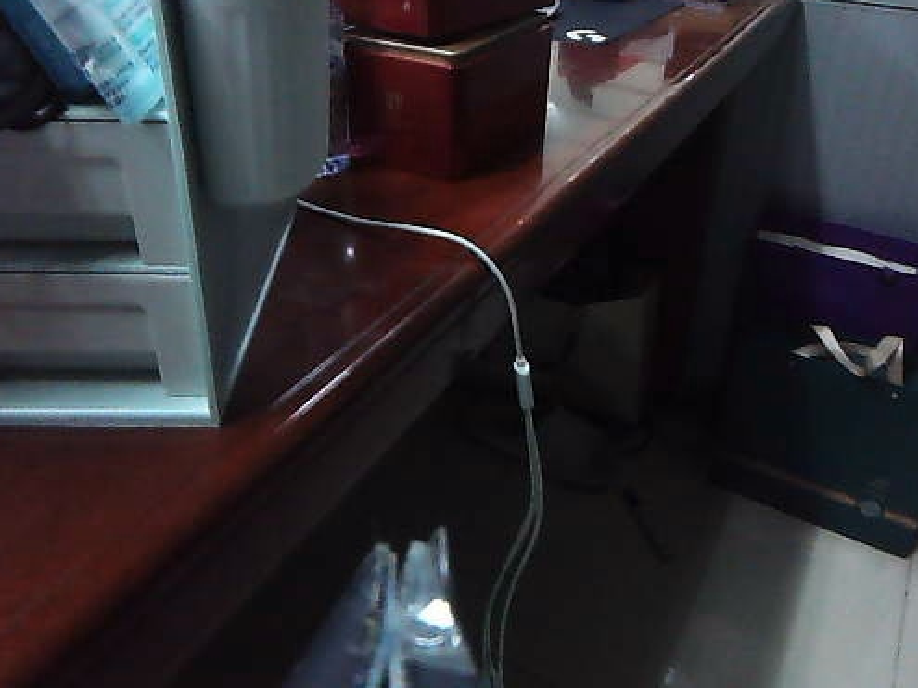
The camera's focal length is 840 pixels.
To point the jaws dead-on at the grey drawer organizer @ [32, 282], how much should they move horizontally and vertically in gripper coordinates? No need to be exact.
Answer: The gripper should go 6 inches to the left and 4 inches down.
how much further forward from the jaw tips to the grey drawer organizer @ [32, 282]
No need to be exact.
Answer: Still 8 inches.
